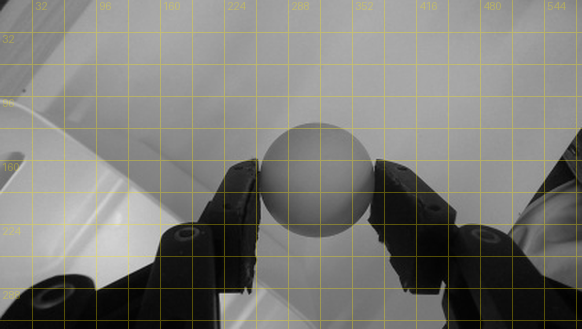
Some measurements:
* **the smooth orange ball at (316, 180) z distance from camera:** 8.1 cm
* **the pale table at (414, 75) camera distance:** 31.6 cm
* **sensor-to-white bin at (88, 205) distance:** 30.0 cm
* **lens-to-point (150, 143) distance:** 32.6 cm
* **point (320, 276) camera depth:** 31.1 cm
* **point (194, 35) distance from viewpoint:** 33.0 cm
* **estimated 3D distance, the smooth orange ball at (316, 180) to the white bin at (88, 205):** 30.7 cm
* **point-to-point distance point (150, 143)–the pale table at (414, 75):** 29.4 cm
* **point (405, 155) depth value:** 31.3 cm
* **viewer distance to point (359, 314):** 30.8 cm
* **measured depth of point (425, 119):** 31.3 cm
